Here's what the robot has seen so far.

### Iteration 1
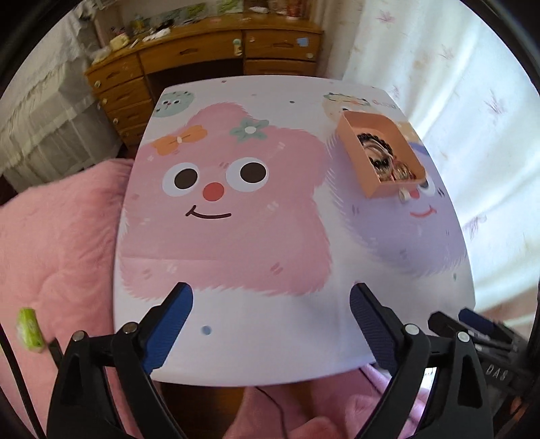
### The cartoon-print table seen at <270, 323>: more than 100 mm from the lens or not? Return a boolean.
true

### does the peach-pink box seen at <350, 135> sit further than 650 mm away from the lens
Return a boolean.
false


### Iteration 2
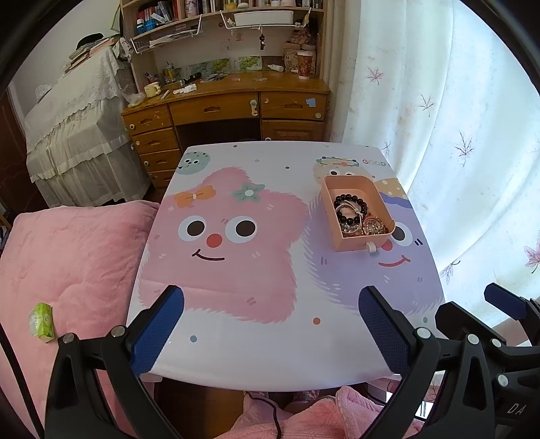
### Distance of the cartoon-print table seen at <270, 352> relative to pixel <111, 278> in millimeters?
565 mm

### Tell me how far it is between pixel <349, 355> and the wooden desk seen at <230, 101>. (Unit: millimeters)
1097 mm

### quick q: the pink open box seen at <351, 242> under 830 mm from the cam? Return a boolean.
true

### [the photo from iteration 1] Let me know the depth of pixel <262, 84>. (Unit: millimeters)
435 mm


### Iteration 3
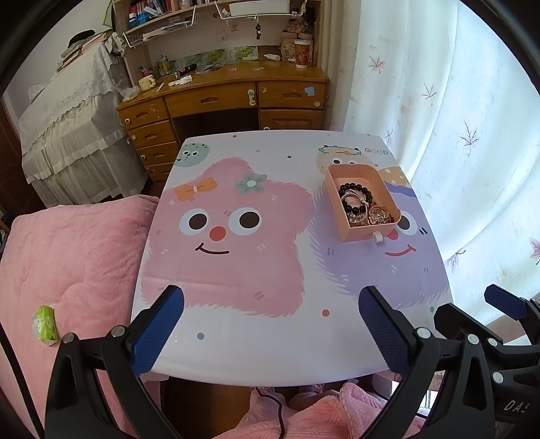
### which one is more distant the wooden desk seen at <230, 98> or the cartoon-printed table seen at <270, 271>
the wooden desk

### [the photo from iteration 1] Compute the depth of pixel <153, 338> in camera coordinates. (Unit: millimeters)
67 mm

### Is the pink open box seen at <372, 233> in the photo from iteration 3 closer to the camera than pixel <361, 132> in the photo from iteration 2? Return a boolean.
true

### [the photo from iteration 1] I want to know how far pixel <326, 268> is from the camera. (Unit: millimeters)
277 mm

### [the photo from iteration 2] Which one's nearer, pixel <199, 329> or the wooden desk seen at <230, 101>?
pixel <199, 329>

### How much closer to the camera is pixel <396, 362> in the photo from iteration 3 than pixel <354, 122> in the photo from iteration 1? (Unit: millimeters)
306 mm

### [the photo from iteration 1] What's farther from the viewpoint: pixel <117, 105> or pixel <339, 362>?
pixel <117, 105>

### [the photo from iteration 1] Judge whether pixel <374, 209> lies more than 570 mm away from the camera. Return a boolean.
false

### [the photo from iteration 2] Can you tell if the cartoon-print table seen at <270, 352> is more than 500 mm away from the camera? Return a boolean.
false

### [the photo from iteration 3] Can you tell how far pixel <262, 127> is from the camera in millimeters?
1036 mm

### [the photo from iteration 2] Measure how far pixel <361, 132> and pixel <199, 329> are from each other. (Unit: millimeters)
781 mm

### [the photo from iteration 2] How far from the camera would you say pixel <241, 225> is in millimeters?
444 mm

